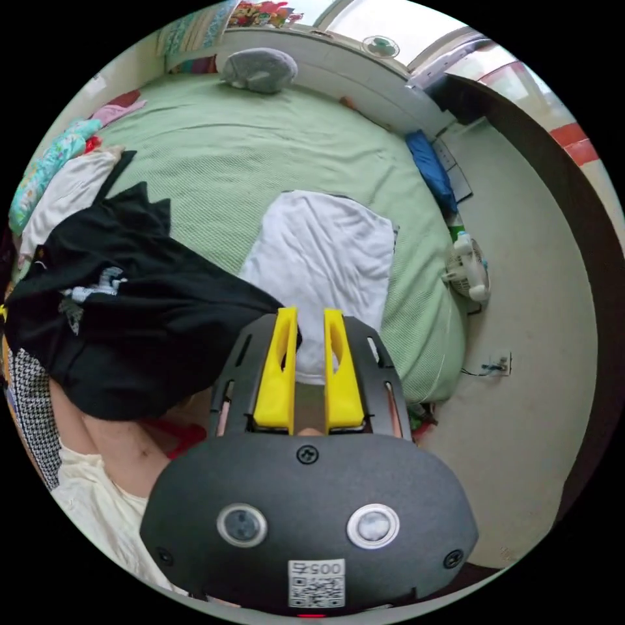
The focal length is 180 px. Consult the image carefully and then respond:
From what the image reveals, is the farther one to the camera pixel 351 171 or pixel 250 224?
pixel 351 171

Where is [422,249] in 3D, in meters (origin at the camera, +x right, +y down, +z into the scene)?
(0.422, -0.255, 0.595)

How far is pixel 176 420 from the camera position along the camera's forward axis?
0.564 meters

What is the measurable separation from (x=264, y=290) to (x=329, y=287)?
12.4 cm

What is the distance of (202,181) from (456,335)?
1.028m

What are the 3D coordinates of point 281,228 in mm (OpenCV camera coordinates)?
(-62, -178, 346)

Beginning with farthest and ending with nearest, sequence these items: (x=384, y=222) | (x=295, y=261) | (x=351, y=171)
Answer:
(x=351, y=171)
(x=384, y=222)
(x=295, y=261)

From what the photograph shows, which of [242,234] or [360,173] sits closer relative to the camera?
[242,234]

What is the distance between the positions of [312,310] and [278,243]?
0.146 meters

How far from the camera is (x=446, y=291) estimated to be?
2.035 ft

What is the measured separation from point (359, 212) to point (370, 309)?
0.228 metres

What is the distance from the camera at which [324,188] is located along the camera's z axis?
1.546 feet

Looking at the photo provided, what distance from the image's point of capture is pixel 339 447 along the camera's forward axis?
0.152ft

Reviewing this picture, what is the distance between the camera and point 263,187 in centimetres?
40.4

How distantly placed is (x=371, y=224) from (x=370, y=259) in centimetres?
9.7

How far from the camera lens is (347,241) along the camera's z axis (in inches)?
14.47

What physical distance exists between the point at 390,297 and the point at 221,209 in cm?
50.0

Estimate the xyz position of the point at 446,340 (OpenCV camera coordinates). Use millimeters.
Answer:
(519, 95, 588)

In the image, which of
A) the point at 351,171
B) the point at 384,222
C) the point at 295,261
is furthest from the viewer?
the point at 351,171

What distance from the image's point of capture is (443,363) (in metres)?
0.572

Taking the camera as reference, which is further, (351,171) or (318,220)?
(351,171)

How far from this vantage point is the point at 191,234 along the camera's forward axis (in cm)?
32.9

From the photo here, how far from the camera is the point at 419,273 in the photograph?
1.830 ft
